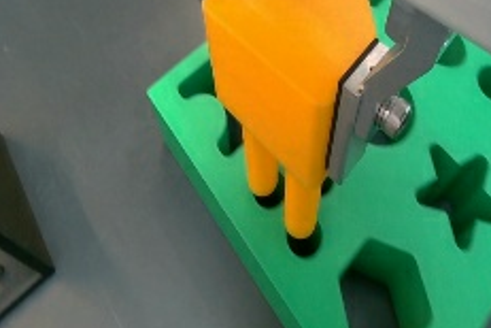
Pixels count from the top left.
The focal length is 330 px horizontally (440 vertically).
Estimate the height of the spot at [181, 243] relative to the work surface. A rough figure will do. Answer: ~0 in.
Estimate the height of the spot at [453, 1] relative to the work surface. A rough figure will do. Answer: ~8 in.
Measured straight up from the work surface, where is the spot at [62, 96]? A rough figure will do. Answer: ~0 in.
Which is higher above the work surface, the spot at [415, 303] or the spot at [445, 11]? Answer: The spot at [445, 11].
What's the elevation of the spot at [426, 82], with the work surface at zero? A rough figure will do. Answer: ~2 in.
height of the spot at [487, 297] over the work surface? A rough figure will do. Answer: ~2 in.
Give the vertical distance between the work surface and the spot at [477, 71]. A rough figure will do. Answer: ~2 in.
